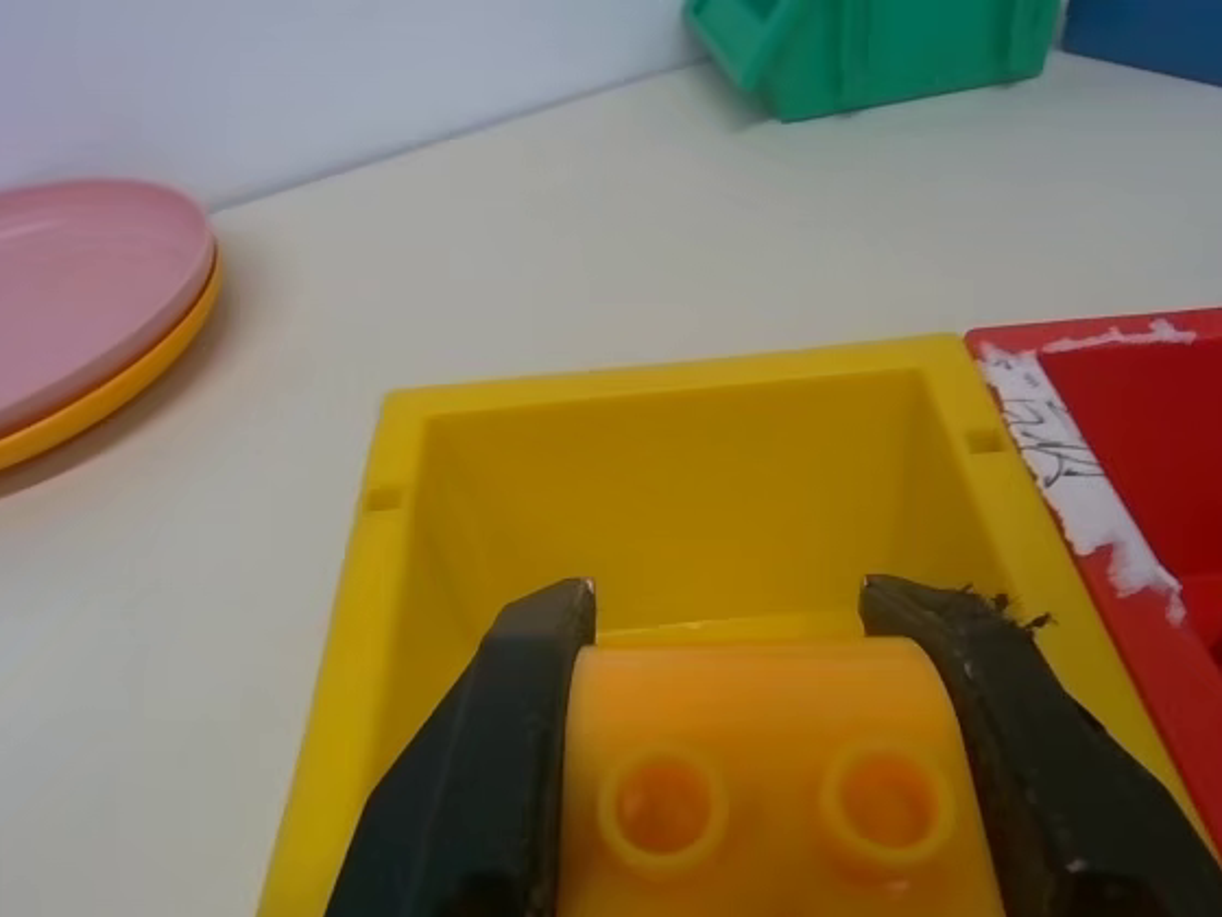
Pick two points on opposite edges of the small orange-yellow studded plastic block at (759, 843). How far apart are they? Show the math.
True size ≈ 3.3 cm
Opposite edges: (561, 843), (985, 843)
Apparent size = 985 − 561 = 424 px
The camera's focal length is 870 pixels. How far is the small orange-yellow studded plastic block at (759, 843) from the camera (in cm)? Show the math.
Depth = focal length × true size / apparent size = 870 × 3.3 / 424 = 6.8 cm
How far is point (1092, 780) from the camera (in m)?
0.064
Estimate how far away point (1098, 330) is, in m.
0.172
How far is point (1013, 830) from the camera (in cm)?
6.4
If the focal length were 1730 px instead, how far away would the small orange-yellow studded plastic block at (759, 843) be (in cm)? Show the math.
Depth = focal length × true size / apparent size = 1730 × 3.3 / 424 = 13.5 cm
